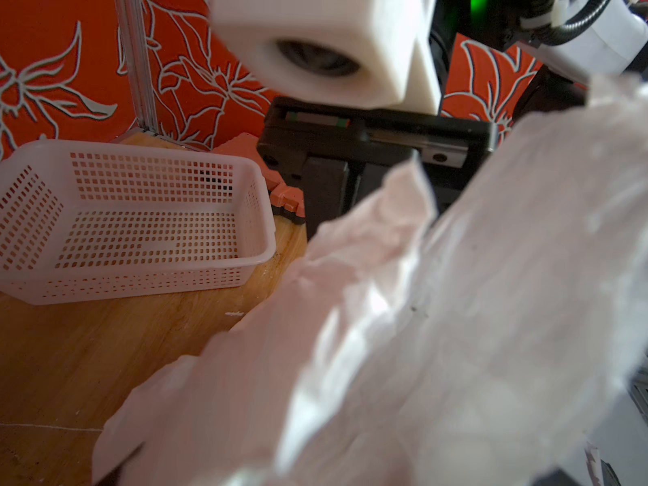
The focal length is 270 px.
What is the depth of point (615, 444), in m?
0.47
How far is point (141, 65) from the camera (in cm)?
66.4
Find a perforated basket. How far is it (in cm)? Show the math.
Pixel: (114, 219)
Opposite edges: (110, 144), (110, 297)
Size in pixels = 297 - 144 = 153 px
Physical size ≈ 25.0 cm
Distance from the camera = focal length * physical size / size in pixels = 270 * 25.0 / 153 = 44.1 cm
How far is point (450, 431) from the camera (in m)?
0.06
